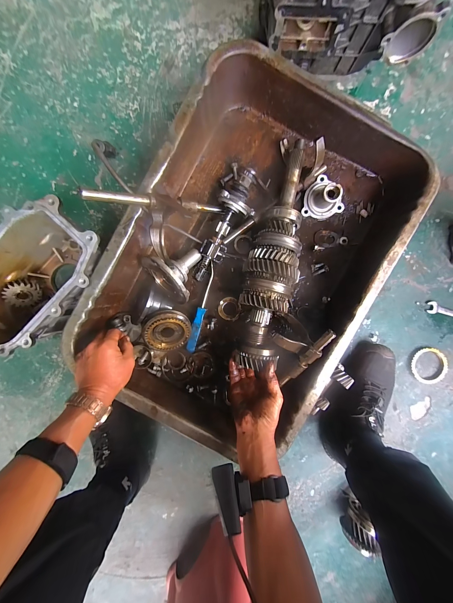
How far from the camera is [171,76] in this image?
45.4cm

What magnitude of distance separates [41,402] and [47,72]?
0.691m

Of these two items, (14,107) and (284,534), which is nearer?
(284,534)

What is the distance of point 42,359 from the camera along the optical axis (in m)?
0.472

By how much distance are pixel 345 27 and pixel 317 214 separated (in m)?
0.285

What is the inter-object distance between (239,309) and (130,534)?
56.1 centimetres

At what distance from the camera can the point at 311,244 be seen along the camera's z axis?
1.529ft

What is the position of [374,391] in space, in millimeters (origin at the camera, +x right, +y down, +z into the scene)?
(289, 177, 430)

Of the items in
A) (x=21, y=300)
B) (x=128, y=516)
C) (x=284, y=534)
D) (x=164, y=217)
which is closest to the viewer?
(x=284, y=534)

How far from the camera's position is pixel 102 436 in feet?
1.352

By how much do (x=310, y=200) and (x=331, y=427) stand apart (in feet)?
1.498

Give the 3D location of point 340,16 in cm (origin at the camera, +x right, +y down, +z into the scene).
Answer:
(18.0, -45.0, 34.6)

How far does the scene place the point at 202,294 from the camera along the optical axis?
1.528 feet

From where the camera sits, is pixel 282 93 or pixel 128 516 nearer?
pixel 282 93

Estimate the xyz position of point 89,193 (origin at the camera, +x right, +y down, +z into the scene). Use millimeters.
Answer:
(-185, -145, 296)

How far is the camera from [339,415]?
416mm

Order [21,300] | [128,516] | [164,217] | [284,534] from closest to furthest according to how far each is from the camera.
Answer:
[284,534] < [164,217] < [21,300] < [128,516]

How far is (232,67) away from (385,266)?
426mm

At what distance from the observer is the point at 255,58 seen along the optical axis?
360 mm

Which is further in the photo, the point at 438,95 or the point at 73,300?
the point at 438,95

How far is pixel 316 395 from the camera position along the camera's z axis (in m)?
0.381

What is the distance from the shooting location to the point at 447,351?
0.482m

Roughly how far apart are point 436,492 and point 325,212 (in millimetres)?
458
